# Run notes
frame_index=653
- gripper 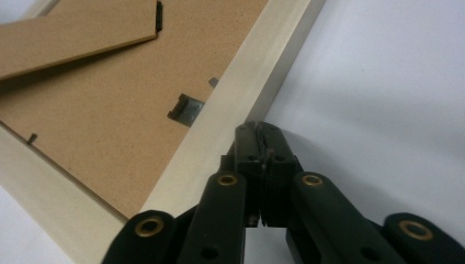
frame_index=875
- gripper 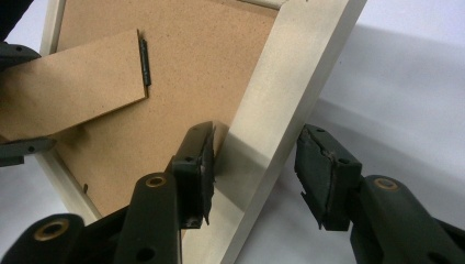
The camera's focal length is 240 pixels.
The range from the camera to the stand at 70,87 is 16cm.
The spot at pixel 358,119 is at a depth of 14cm.
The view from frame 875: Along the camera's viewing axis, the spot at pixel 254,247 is 14cm out.
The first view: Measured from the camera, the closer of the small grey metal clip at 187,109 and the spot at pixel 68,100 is the small grey metal clip at 187,109.
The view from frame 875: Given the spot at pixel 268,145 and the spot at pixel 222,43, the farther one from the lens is the spot at pixel 222,43.
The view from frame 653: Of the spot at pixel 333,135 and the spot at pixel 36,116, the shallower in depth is the spot at pixel 333,135.
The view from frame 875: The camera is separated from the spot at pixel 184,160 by 7cm.
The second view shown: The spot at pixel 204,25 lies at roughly 12cm from the camera.
